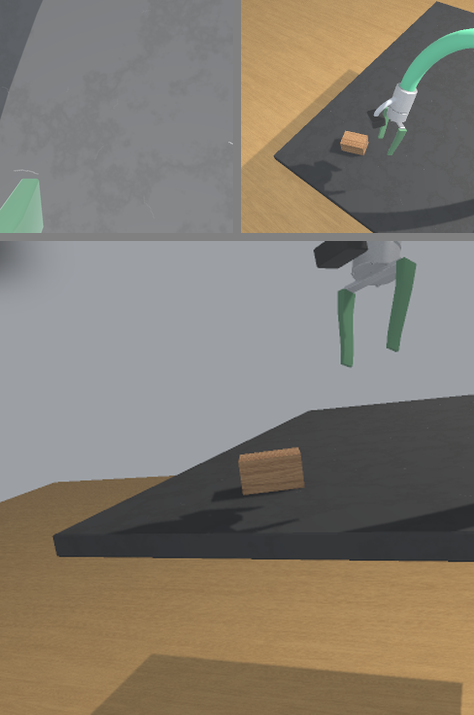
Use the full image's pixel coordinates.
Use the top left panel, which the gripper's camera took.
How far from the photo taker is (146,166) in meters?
0.278

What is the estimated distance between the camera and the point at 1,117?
303 millimetres

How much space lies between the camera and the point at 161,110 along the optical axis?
27.8 centimetres

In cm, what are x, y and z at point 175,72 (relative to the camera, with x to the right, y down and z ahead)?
(4.1, -3.1, 27.8)

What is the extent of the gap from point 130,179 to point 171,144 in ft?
0.126

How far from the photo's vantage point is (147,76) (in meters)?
0.282

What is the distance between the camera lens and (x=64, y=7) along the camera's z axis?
298 millimetres

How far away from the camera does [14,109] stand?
0.989 feet

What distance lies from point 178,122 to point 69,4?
0.391 ft

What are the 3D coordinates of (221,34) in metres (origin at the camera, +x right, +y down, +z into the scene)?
(0.073, -0.057, 0.273)

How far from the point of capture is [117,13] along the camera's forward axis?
289mm

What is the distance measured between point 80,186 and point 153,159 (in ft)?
0.187

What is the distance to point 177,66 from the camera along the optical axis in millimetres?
278

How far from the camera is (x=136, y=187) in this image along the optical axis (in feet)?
0.915

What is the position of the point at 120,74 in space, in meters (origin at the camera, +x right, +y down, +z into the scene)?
(0.003, -0.030, 0.286)
